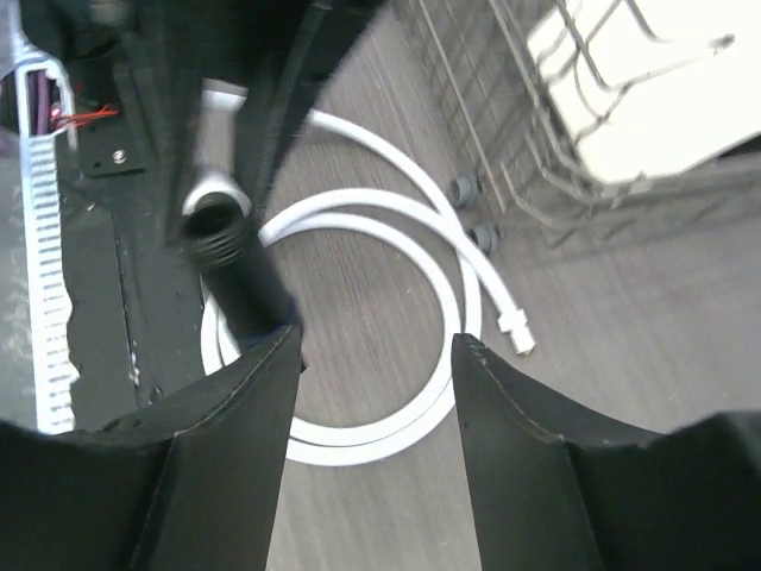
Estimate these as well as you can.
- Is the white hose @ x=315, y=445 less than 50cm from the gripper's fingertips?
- Yes
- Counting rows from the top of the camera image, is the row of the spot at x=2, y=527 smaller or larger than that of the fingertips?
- Larger
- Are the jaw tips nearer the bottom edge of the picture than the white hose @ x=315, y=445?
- No
